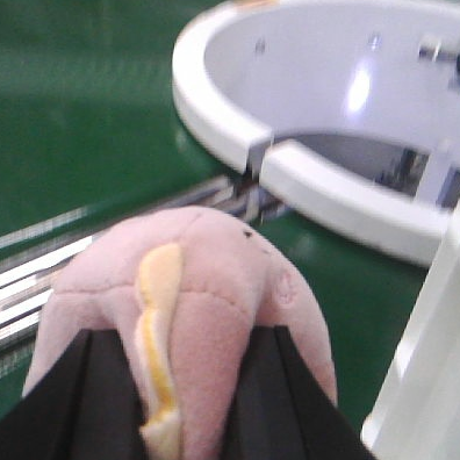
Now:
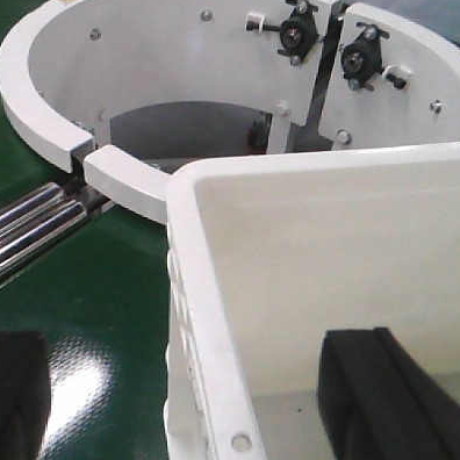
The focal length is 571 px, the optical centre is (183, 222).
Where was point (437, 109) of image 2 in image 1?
out of view
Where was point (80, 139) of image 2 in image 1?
[260, 137]
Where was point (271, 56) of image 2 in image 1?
[441, 88]
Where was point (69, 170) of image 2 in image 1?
[241, 167]
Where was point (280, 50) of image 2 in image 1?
[453, 83]
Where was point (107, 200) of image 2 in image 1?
[280, 203]
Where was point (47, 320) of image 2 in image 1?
hidden
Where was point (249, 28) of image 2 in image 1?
[421, 54]
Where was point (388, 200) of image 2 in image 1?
out of view
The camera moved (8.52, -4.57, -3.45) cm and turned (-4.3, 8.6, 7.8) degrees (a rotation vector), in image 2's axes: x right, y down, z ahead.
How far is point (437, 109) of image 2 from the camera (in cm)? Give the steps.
In image 1: out of view, so can't triangulate
Estimated depth ≈ 79.4 cm
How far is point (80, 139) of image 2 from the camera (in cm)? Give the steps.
In image 1: (260, 137)
Lens distortion: small
Corrected for the turn = (260, 137) rotated by (4.3, -8.6, -7.8) degrees = (159, 90)
Parallax in x = 159 - 80 = 79 px
Pixels from centre = 159 - 183 = -24 px
Depth = (focal length · move right - pixels from centre · move ahead) / parallax = (571 · 8.52 - (-24) · (-3.45)) / 79 = (4864.92 - 82.8) / 79 = 4782.12 / 79 = 60.5 cm
